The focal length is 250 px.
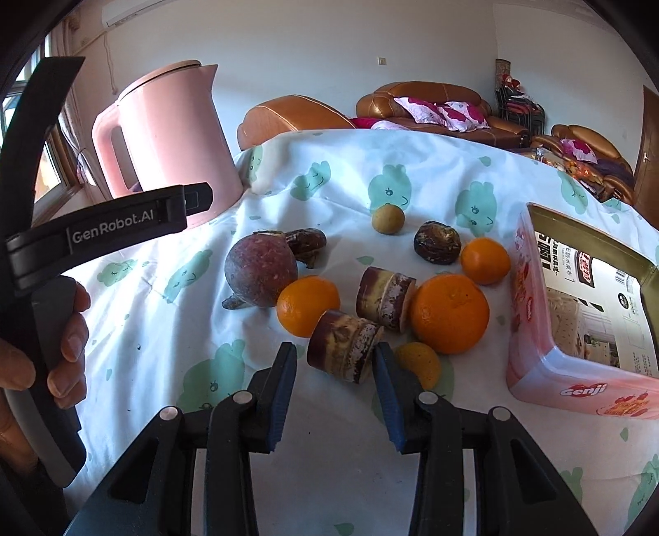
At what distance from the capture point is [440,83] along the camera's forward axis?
208.6cm

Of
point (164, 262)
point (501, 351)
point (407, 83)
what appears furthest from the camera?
point (407, 83)

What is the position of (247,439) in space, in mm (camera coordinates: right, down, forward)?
(-25, 46, 62)

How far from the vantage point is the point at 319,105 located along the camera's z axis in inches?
39.81

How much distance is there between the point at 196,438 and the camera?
0.198ft

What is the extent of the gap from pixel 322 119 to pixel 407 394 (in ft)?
3.935

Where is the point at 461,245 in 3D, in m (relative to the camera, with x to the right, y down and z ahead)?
(0.110, -0.033, 0.193)

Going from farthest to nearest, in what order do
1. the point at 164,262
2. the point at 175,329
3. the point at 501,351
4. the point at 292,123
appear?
the point at 292,123 > the point at 164,262 > the point at 175,329 > the point at 501,351

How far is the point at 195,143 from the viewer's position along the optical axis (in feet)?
0.776

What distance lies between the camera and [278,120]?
1.004m

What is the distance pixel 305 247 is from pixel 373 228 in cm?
7.0

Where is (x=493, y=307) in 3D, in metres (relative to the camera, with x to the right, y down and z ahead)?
(0.112, 0.016, 0.151)

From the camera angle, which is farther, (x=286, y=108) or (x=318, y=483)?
(x=286, y=108)

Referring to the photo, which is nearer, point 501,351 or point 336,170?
point 501,351

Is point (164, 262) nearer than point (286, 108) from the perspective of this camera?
Yes

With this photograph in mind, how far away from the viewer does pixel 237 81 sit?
59.38 inches

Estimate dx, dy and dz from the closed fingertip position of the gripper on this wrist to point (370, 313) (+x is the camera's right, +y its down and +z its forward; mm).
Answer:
(20, -19, 15)

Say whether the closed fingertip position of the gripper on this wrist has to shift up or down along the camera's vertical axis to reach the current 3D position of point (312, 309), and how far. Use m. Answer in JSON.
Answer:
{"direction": "up", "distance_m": 0.023}

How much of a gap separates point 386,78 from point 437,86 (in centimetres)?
63.2

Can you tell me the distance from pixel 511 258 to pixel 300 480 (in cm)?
21.7

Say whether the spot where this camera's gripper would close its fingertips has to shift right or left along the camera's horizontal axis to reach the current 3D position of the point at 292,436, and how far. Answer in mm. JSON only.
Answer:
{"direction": "left", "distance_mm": 21}

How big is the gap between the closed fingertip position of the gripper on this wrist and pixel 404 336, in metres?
0.046

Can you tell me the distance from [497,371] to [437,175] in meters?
0.192

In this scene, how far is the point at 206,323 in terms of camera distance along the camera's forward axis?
16.8 centimetres

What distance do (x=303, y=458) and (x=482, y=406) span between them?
0.098 meters

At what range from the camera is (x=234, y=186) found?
31.1 centimetres

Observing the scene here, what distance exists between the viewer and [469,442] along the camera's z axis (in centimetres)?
6.1
